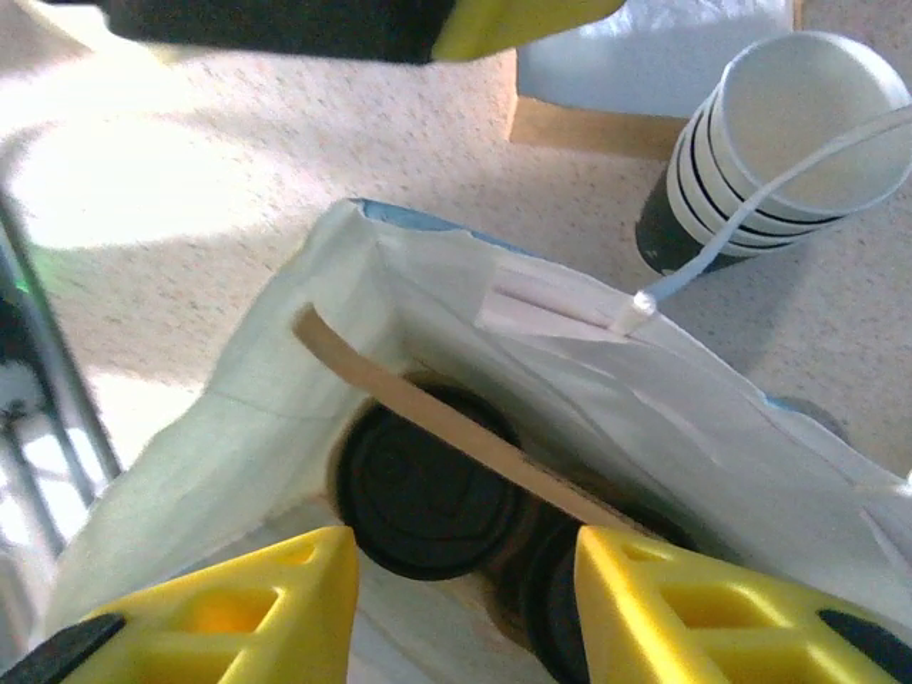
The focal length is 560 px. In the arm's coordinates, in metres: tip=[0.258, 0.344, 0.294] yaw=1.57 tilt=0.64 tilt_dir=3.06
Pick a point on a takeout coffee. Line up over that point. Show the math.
Takeout coffee: pixel (425, 492)
Going straight down, the gripper lands at: (443, 490)
Gap right in the picture ≈ -0.008 m
Gap up in the picture ≈ -0.001 m
Picture right, in the arm's axes = (cos(yaw), sin(yaw)) = (cos(1.57), sin(1.57)) = (0.001, 1.000)
Picture up, in the arm's axes = (-sin(yaw), cos(yaw)) = (-1.000, 0.001)
Move = gap right × picture right + gap up × picture up = -0.008 × (0.001, 1.000) + (-0.001) × (-1.000, 0.001) = (0.001, -0.008) m
Target = tip + move = (0.258, 0.344) + (0.001, -0.008) = (0.259, 0.336) m
Distance to move = √(0.001² + (-0.008)²) = 0.008 m
Lined up before moving (within 0.02 m)? 0.008 < 0.02, so yes
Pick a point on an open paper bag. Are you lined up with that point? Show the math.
Open paper bag: pixel (285, 385)
Going straight down, the gripper lands at: (443, 490)
Gap right in the picture ≈ -0.045 m
Gap up in the picture ≈ 0.035 m
Picture right, in the arm's axes = (cos(yaw), sin(yaw)) = (cos(1.57), sin(1.57)) = (0.001, 1.000)
Picture up, in the arm's axes = (-sin(yaw), cos(yaw)) = (-1.000, 0.001)
Move = gap right × picture right + gap up × picture up = -0.045 × (0.001, 1.000) + 0.035 × (-1.000, 0.001) = (-0.035, -0.045) m
Target = tip + move = (0.258, 0.344) + (-0.035, -0.045) = (0.223, 0.299) m
Distance to move = √((-0.035)² + (-0.045)²) = 0.057 m
Lined up (within 0.02 m)? 0.057 ≥ 0.02, so no
